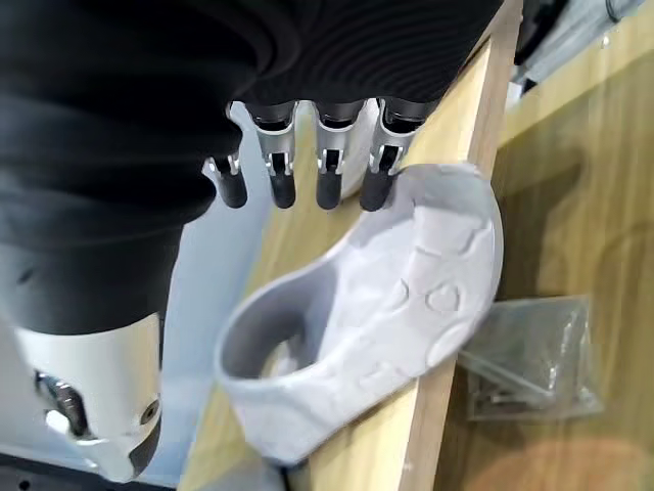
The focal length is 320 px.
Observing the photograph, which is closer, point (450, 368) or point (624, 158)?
point (450, 368)

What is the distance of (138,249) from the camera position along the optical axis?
6.1 centimetres

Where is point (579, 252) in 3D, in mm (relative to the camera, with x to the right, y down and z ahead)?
(228, -8, 274)

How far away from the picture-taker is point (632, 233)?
0.240 metres

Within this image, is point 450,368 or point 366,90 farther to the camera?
point 450,368

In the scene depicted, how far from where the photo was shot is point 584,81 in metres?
0.336

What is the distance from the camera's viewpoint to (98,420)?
7.7cm

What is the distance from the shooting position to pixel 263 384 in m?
0.159

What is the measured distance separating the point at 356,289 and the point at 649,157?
0.883 ft

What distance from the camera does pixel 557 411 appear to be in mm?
244

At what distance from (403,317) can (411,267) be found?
0.067 ft

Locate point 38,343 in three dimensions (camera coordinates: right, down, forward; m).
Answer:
(-0.053, 0.016, 0.062)

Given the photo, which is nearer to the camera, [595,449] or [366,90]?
[366,90]

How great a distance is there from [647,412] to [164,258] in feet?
0.930

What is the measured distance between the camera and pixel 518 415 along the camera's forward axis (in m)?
0.271

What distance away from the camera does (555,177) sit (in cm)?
32.6

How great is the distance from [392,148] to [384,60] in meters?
0.059

